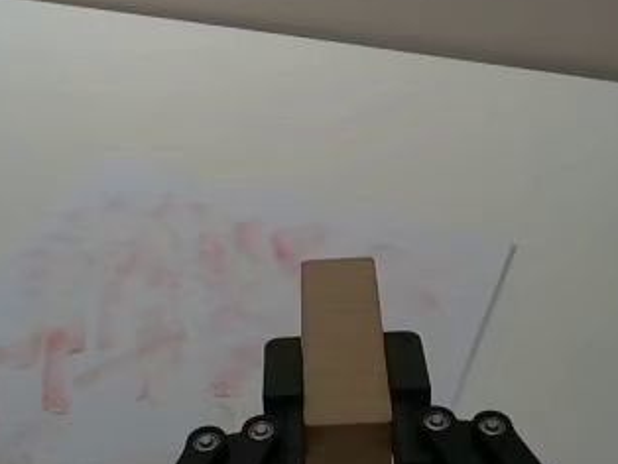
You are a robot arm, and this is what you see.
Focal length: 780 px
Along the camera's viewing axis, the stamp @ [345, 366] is 0.17 meters out.
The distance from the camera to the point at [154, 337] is 0.30 meters.
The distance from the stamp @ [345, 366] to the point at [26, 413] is 0.16 meters.
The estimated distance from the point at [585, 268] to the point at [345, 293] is 0.16 meters.
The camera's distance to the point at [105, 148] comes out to 0.41 meters.
